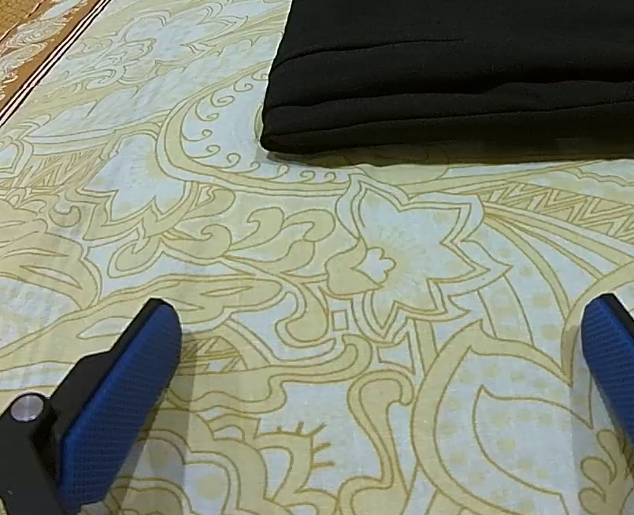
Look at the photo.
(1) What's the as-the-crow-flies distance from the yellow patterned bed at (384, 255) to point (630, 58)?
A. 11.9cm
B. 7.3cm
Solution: A.
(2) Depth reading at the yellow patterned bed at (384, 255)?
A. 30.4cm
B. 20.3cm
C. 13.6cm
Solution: C.
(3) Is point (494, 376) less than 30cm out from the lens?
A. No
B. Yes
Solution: B.
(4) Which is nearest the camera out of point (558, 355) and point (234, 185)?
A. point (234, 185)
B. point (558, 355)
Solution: B.
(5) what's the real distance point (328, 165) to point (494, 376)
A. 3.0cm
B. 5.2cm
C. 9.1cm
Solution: C.
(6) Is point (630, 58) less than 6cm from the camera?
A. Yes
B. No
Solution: B.
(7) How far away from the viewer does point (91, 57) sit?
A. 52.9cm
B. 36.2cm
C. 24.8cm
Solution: C.
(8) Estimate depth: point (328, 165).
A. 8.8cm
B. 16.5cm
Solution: B.
